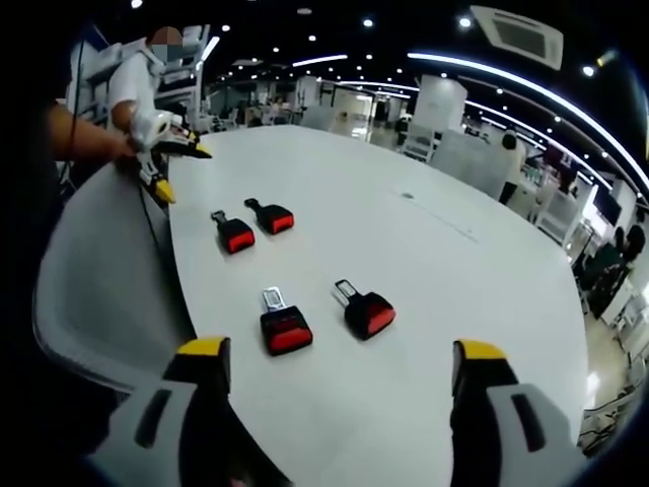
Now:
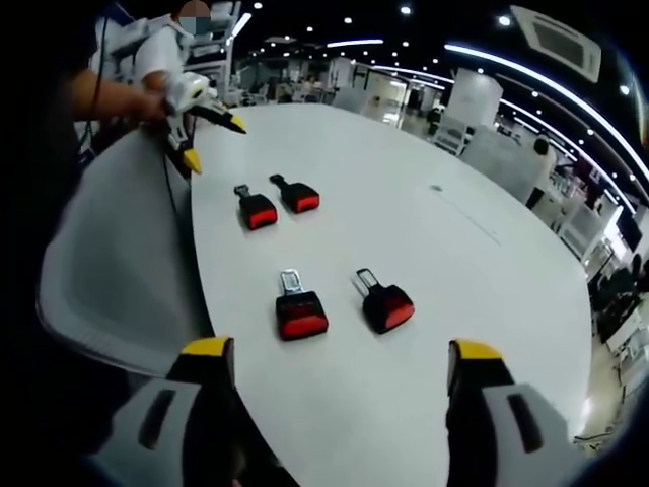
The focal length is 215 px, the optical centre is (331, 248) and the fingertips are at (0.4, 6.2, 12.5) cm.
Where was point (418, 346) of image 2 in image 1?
[403, 348]
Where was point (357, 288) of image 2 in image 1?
[337, 299]
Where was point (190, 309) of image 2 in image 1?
[176, 335]
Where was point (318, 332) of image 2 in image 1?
[304, 344]
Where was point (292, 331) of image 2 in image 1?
[279, 345]
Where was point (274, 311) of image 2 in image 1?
[259, 329]
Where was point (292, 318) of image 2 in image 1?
[278, 333]
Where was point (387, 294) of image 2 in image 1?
[367, 301]
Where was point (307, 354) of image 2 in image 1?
[295, 366]
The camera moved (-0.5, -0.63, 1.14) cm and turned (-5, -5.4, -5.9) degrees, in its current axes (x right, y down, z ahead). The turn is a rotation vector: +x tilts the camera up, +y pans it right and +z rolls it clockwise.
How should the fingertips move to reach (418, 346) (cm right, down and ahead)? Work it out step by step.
Same point in image 1: (403, 348)
Lens distortion: too large to triangulate
Estimated depth: about 21.9 cm
Right of the camera: about 10.2 cm
Down from the camera: about 11.5 cm
From the fingertips = (right, down, depth) - fingertips = (10.2, 11.5, 21.9) - (0.4, 6.2, 12.5) = (9.8, 5.3, 9.4) cm
Is that point where the fingertips would close? no
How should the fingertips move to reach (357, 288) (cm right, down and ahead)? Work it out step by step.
Same point in image 1: (337, 299)
Lens distortion: small
With the camera's turn undone = (337, 299) rotated by (5, 5.4, 5.9) degrees = (353, 281)
Shift in y = 281 - 288 = -7 px, too small to triangulate
Estimated depth: about 27.1 cm
Right of the camera: about 3.3 cm
Down from the camera: about 5.2 cm
From the fingertips = (right, down, depth) - fingertips = (3.3, 5.2, 27.1) - (0.4, 6.2, 12.5) = (2.9, -1.0, 14.6) cm
Is that point where the fingertips would close? no
